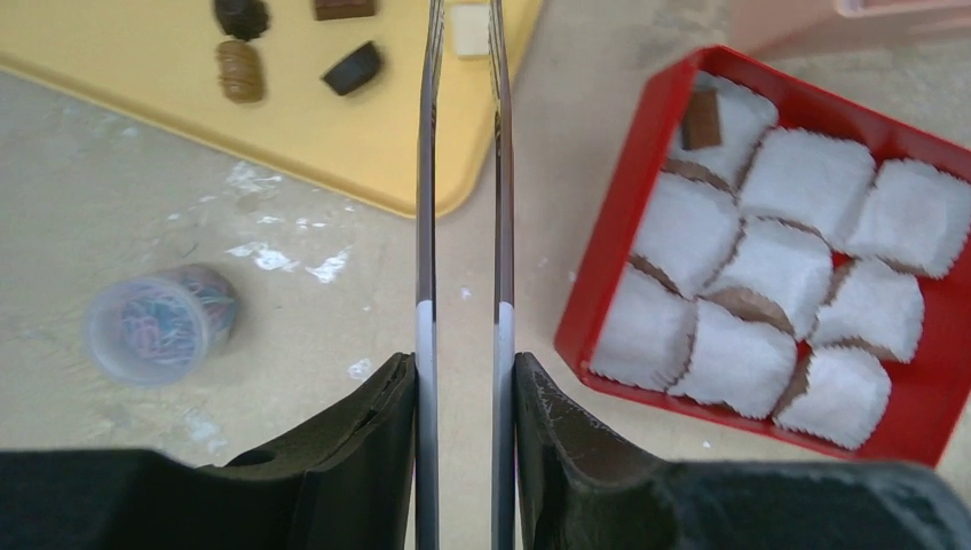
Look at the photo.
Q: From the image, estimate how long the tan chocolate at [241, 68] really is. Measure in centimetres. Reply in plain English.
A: The longest measurement of the tan chocolate at [241, 68] is around 3.3cm.
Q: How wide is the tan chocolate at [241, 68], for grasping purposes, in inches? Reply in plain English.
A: The width of the tan chocolate at [241, 68] is 0.9in.
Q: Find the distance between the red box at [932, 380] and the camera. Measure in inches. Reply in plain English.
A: The red box at [932, 380] lies at roughly 12.8in from the camera.
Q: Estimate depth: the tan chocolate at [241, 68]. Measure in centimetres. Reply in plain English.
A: From where the picture was taken, the tan chocolate at [241, 68] is about 27.2cm away.
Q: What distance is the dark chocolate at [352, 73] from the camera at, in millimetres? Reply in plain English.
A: From the viewpoint of this photo, the dark chocolate at [352, 73] is 274mm away.
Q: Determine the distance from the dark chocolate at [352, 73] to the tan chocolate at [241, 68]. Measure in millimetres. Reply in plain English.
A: The segment joining the dark chocolate at [352, 73] and the tan chocolate at [241, 68] has a length of 62mm.
